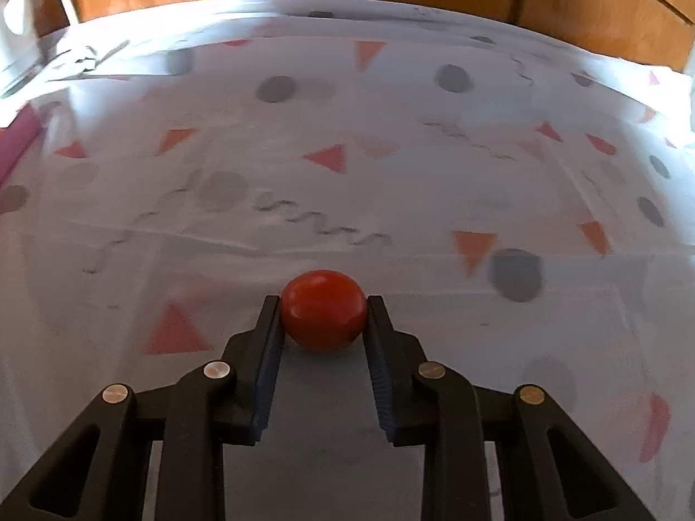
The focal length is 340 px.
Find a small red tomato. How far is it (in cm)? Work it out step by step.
Pixel: (322, 303)
Edges: (281, 310), (366, 310)
Size in pixels = 366 - 281 = 85 px
True size ≈ 2.8 cm
Distance = focal length · true size / size in pixels = 340 · 2.8 / 85 = 11.2 cm
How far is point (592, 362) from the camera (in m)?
0.11
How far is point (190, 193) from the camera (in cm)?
17.4
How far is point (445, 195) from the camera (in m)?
0.17
